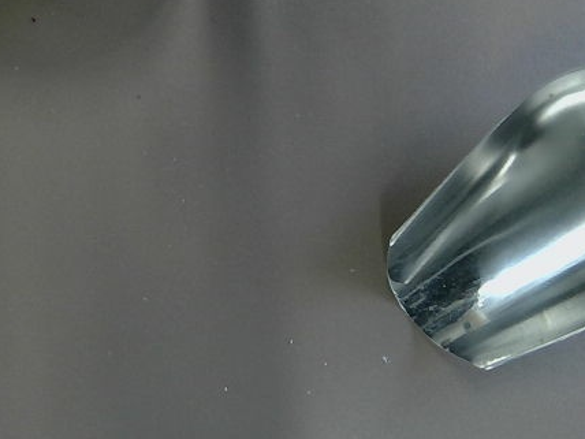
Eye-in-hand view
pixel <293, 298> distance from viewpoint (millimetres) ... 299
pixel <212, 2> distance from viewpoint (millimetres) ... 303
distance camera to pixel <513, 126> (millimetres) ... 270
distance camera to pixel <402, 111> (millimetres) ... 297
pixel <253, 274> camera range (millimetres) ... 300
range pixel <324, 85> to pixel <212, 2> (millimetres) ... 68
true distance pixel <513, 126> to pixel <402, 111> (millimetres) ... 52
est. distance pixel <253, 274> to pixel <293, 298> (millimetres) ... 22
